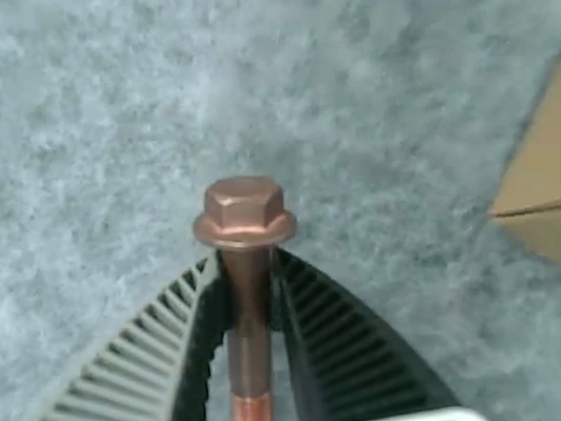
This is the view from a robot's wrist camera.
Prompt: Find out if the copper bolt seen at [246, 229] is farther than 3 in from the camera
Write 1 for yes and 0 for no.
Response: 1

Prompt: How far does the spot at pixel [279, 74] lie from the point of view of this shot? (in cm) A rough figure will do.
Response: The spot at pixel [279, 74] lies at roughly 15 cm from the camera.

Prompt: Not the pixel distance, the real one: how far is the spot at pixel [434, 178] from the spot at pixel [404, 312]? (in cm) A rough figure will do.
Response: The direct distance between the spot at pixel [434, 178] and the spot at pixel [404, 312] works out to 4 cm.

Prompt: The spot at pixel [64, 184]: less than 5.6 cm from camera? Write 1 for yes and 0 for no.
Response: 0

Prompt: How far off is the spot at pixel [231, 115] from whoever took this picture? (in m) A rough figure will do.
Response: The distance between the lens and the spot at pixel [231, 115] is 0.14 m.

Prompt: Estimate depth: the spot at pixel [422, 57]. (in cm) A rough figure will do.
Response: From the lens, the spot at pixel [422, 57] is about 15 cm away.

